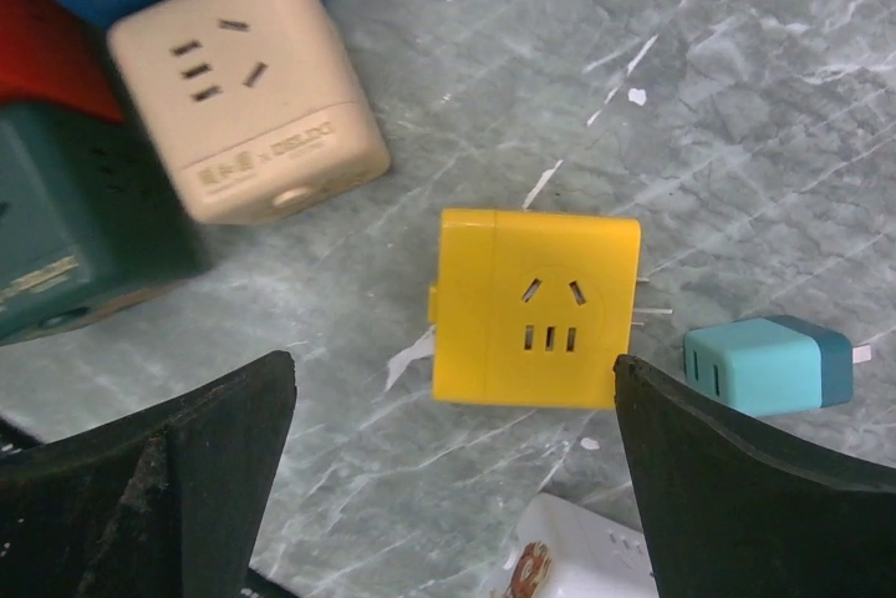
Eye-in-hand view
Left or right: which direction should I push the teal plug to widen its gap from the photo's centre line? right
If you covered the right half of this photo with your hand, would most of the teal plug still be visible? no
